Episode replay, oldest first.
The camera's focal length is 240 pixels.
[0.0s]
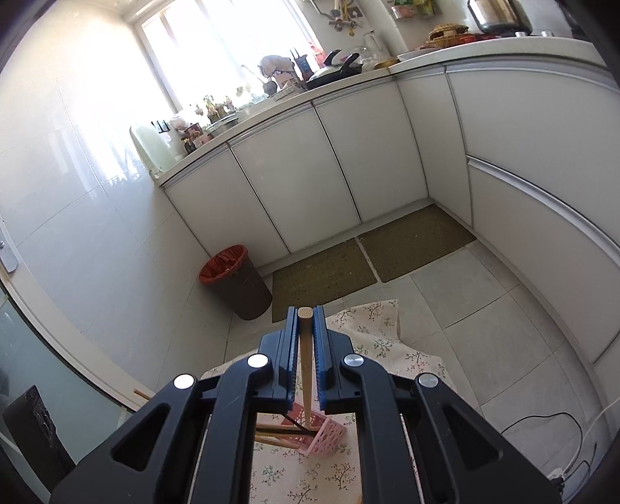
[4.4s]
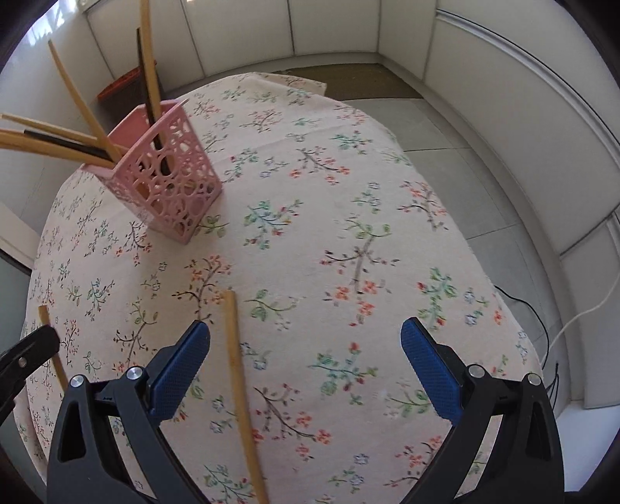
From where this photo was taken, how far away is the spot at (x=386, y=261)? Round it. Approximately 17 centimeters.
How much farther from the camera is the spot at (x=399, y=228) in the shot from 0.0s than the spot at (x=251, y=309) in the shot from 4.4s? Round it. 101 centimeters.
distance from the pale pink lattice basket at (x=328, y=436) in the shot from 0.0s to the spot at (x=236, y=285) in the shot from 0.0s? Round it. Approximately 79 centimeters.
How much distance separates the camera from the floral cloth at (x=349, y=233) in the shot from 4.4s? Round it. Approximately 18 centimeters.
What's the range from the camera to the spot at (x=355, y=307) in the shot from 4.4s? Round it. Approximately 16 centimeters.
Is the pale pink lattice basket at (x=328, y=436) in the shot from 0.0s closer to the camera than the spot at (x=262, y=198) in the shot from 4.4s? No.
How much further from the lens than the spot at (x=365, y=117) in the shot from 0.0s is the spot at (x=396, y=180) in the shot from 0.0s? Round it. Approximately 18 centimeters.
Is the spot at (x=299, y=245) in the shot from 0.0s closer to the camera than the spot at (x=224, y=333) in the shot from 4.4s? No.
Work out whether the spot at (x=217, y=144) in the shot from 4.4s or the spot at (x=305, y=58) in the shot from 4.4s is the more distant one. The spot at (x=305, y=58) in the shot from 4.4s.
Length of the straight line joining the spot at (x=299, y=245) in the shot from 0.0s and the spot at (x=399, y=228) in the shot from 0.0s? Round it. Approximately 54 centimeters.
